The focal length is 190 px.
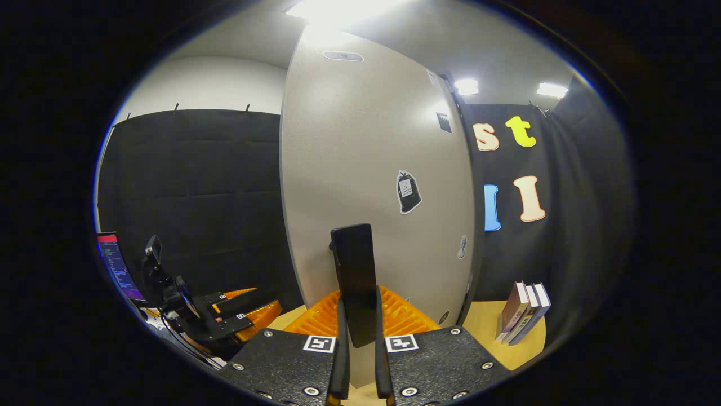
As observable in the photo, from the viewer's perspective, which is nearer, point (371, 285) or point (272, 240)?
point (371, 285)

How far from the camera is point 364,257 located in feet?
0.430

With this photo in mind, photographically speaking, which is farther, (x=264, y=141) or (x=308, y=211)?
(x=264, y=141)

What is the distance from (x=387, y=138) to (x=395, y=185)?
0.059m

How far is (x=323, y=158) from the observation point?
0.137 meters

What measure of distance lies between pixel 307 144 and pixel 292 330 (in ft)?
0.474

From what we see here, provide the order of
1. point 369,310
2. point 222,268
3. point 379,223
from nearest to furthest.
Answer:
point 369,310
point 379,223
point 222,268

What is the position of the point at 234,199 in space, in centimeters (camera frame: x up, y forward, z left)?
(4.3, 74.7, 63.6)

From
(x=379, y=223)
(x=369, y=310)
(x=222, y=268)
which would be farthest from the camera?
(x=222, y=268)

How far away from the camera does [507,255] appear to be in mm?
673

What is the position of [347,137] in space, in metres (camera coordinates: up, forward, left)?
(0.073, 0.154, 0.013)

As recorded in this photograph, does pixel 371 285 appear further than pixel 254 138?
No

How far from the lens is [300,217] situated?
12.5 centimetres

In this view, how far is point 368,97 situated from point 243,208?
0.866 metres

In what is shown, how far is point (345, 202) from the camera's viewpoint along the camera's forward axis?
15.1 centimetres

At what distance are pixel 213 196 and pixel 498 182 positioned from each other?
1449 mm

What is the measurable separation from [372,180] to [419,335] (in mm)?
148

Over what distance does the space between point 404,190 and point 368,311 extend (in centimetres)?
14.4

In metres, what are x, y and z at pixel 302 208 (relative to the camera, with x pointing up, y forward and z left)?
(-0.001, 0.126, 0.042)

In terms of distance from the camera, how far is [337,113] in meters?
0.149

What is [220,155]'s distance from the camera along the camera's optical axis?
689 millimetres

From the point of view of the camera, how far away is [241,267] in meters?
0.739

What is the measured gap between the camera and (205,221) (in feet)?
2.094
